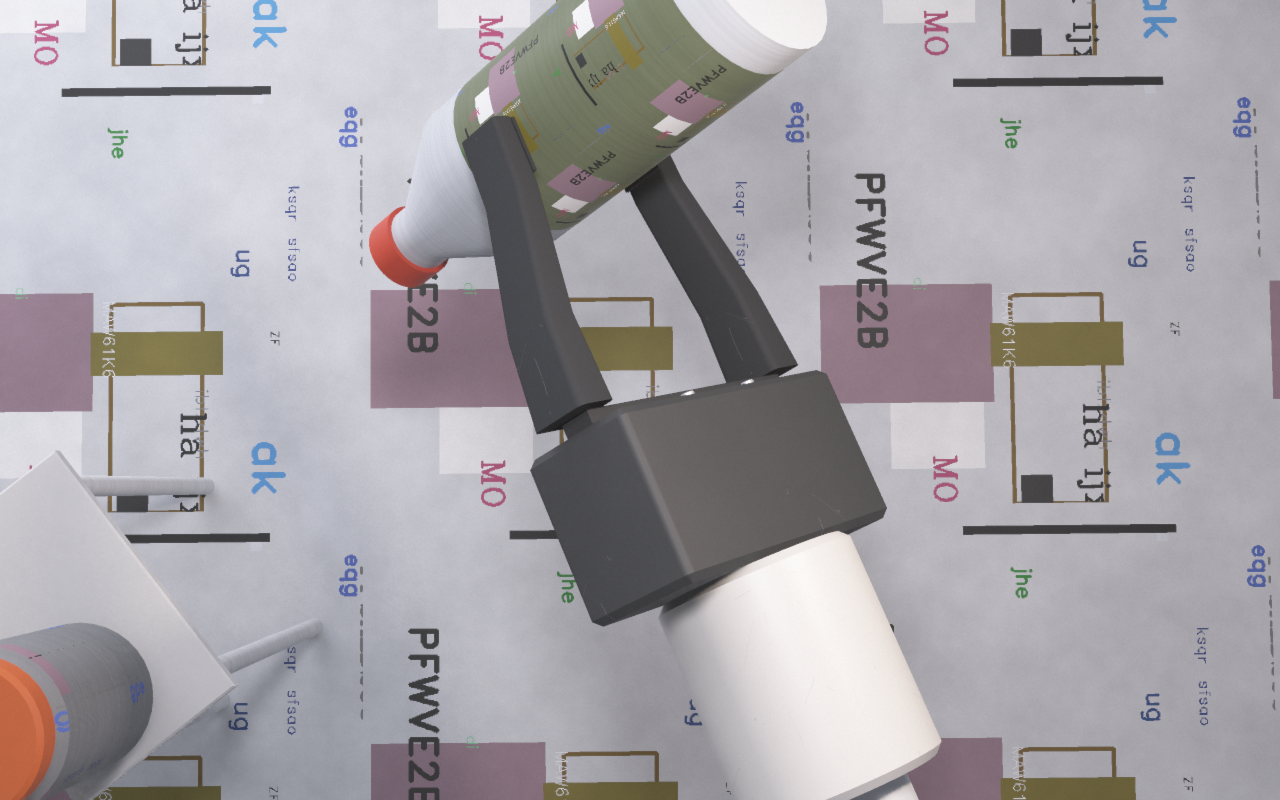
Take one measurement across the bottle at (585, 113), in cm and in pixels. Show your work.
Real span ≈ 6.4 cm
Edge pixels: (524, 31), (635, 179)
Apparent span = √((635 - 524)² + (179 - 31)²) = 185 px
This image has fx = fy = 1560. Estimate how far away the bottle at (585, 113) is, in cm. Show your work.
Distance from the camera = focal length × real span / apparent span = 1560 × 6.4 / 185 = 54.0 cm
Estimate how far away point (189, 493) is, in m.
0.90
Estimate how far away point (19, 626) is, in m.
0.70
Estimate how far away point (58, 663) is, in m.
0.61
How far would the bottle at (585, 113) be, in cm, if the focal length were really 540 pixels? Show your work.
Distance from the camera = focal length × real span / apparent span = 540 × 6.4 / 185 = 18.7 cm
